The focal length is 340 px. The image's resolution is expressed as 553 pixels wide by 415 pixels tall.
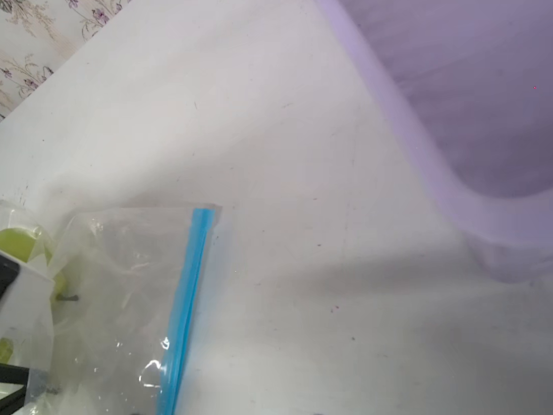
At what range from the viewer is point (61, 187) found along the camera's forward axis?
1.228 ft

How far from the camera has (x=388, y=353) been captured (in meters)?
0.15

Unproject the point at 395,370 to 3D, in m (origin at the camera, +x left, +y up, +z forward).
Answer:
(-0.047, -0.063, 0.145)

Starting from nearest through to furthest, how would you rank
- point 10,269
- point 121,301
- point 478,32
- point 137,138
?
point 10,269
point 478,32
point 121,301
point 137,138

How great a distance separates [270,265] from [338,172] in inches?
2.36

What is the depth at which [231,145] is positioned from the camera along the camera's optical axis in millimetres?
248

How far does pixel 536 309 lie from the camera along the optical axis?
13.4cm

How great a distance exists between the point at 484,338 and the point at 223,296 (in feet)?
0.41

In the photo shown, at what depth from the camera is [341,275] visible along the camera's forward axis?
0.17 meters

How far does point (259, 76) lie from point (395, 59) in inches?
3.86

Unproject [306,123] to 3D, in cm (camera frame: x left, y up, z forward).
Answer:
(-1.6, 4.7, 22.1)

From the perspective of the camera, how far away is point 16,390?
8.45 inches

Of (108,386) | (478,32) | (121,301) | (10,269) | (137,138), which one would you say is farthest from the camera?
(137,138)

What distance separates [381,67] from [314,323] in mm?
134

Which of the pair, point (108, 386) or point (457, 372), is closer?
point (457, 372)

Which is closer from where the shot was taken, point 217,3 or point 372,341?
point 372,341

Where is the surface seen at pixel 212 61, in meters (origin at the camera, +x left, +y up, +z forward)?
(0.058, 0.118, 0.304)

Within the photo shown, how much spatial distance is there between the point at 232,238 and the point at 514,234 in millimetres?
135

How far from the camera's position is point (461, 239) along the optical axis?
153 mm

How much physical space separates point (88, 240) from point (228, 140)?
169mm

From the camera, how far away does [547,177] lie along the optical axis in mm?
145

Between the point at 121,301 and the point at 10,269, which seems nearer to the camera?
the point at 10,269

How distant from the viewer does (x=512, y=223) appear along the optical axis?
0.480 ft
